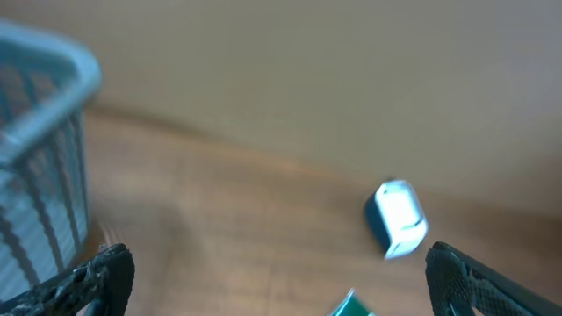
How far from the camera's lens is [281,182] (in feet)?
1.980

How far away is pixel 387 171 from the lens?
2.362ft

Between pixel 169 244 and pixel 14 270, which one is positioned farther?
pixel 169 244

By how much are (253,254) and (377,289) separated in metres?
0.221

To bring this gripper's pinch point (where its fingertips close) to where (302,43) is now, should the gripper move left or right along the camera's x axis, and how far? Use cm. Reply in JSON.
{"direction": "right", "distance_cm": 3.6}

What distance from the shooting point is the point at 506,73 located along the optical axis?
0.531 m

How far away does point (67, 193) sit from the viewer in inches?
12.19

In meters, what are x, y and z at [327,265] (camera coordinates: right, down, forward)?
(0.077, 0.185, 0.493)

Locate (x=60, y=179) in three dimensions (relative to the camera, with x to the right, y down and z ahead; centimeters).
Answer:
(-22.5, 2.1, 28.6)

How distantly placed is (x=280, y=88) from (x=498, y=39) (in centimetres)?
39.4

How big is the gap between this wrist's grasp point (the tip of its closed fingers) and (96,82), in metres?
0.254

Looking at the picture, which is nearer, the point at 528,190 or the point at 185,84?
the point at 185,84

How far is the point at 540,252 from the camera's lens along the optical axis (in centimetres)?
66.2

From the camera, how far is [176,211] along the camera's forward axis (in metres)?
0.490

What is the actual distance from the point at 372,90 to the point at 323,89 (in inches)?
3.85

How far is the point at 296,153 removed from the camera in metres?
0.680

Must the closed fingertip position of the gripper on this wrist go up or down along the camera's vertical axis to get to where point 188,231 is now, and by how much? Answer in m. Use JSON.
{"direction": "down", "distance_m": 0.086}

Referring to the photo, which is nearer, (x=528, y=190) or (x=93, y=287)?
(x=93, y=287)

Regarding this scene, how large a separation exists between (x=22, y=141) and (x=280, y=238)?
0.391 metres

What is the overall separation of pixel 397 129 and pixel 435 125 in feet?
0.259

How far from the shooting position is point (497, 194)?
76.1 centimetres

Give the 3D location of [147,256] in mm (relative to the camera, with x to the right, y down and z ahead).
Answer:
(-204, 147, 426)

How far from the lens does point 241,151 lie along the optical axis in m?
0.637

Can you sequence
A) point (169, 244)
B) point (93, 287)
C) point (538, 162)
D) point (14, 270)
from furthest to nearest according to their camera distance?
point (538, 162)
point (169, 244)
point (14, 270)
point (93, 287)

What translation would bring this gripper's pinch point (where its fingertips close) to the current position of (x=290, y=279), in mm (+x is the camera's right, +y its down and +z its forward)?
(13, 161, 363)

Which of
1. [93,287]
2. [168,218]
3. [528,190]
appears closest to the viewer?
[93,287]

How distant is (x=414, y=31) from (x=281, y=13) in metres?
0.229
